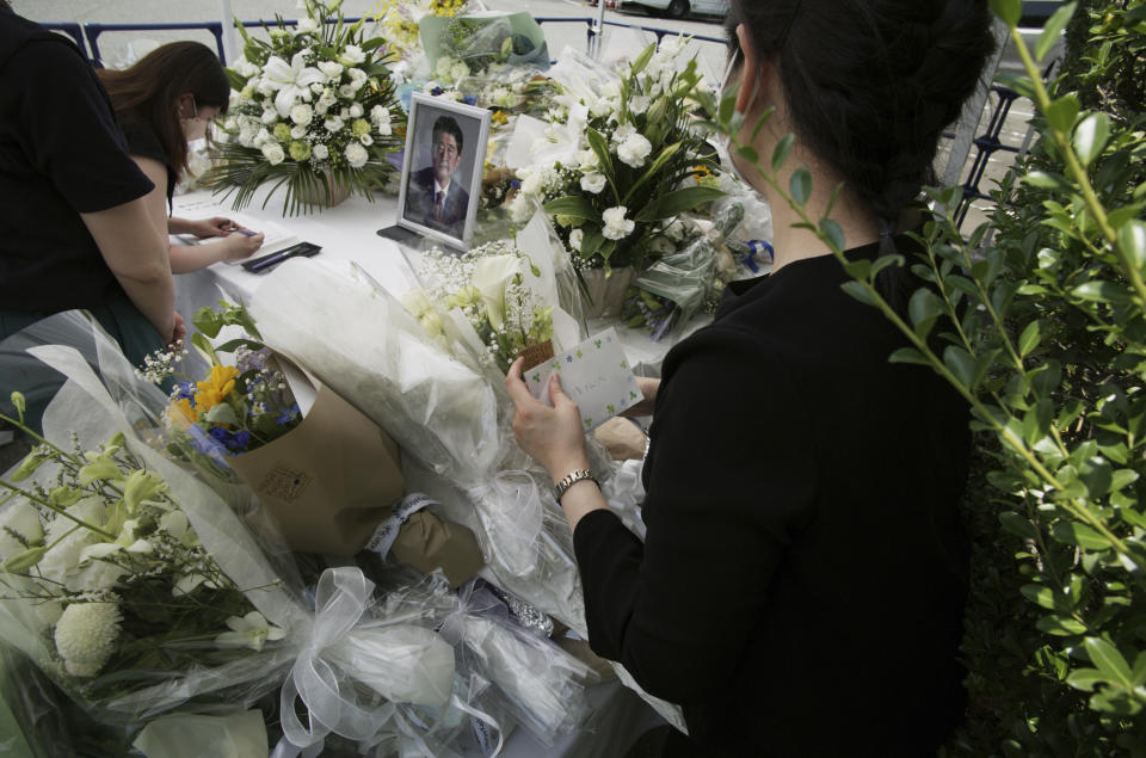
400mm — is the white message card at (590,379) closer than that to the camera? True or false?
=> False
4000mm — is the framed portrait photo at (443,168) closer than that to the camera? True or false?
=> True
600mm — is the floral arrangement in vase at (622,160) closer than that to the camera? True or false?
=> False
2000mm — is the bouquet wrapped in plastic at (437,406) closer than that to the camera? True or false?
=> True
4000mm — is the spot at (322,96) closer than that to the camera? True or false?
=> True
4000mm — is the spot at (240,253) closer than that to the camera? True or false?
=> True
